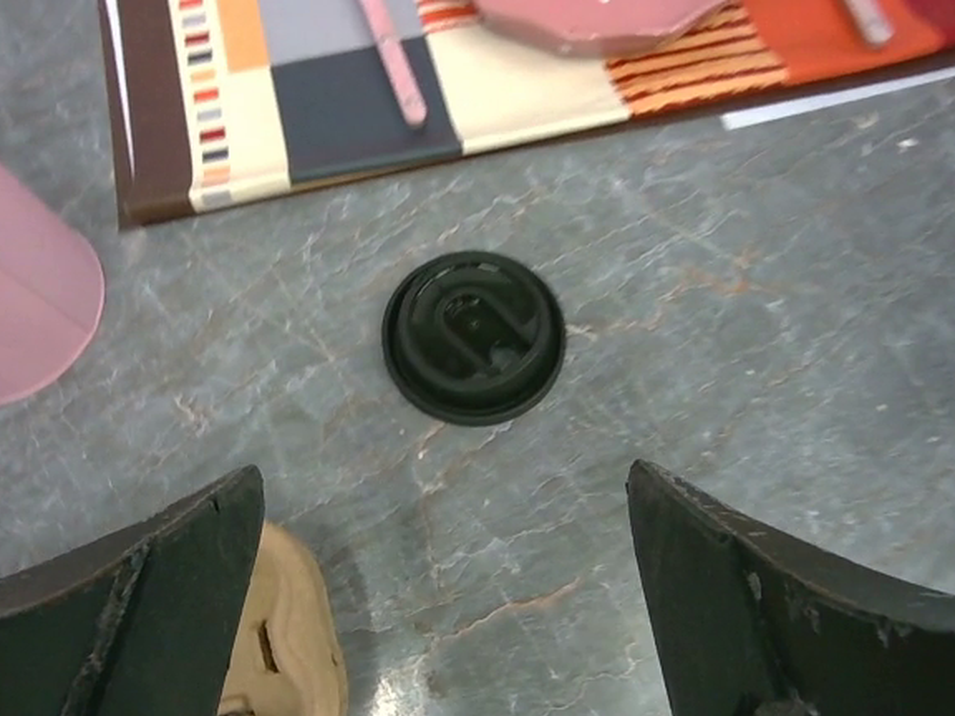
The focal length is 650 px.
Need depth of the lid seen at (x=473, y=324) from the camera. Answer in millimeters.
It's roughly 304 millimetres from the lens.

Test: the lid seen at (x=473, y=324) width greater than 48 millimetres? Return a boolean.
true

